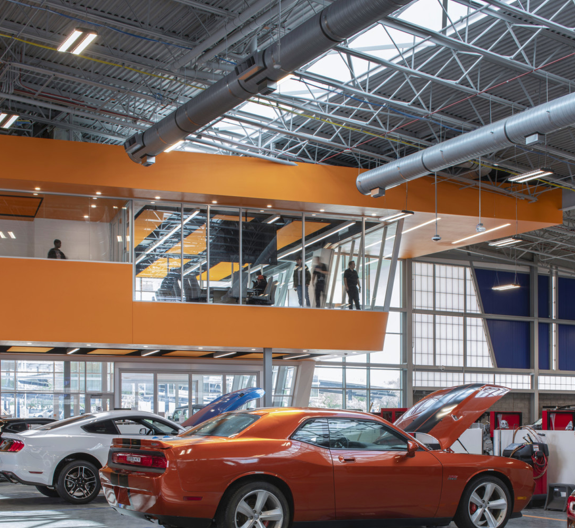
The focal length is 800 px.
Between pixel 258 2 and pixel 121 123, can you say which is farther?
pixel 121 123

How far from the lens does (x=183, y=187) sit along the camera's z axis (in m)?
20.3

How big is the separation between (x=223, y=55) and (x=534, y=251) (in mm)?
24190

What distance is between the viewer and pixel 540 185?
2475cm

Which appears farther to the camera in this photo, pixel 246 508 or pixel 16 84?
pixel 16 84

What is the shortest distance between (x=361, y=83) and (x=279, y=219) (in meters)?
4.66

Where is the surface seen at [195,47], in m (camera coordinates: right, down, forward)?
(-1.87, -4.42, 16.56)

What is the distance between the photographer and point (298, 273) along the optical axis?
21955mm

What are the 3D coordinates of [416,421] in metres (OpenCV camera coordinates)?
(1.70, 2.08, 10.49)

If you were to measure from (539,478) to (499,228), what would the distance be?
13010mm

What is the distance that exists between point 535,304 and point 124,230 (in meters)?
25.9

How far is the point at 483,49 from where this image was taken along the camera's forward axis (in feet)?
52.6

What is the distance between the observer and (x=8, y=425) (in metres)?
16.4

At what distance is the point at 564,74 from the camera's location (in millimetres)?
18893

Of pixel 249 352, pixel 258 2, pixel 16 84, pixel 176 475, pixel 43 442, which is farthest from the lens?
pixel 249 352

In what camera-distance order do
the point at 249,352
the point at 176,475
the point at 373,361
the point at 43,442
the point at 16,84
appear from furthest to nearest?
the point at 373,361 > the point at 249,352 > the point at 16,84 > the point at 43,442 > the point at 176,475

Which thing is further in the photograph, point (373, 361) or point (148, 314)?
point (373, 361)

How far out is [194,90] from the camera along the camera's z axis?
19.6m

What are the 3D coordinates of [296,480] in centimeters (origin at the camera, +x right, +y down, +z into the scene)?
(9, 215, 791)

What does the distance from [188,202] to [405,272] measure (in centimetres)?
1721

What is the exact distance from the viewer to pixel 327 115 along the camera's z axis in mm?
19114

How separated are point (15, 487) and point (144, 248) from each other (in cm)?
691

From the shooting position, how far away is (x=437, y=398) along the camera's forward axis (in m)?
10.7
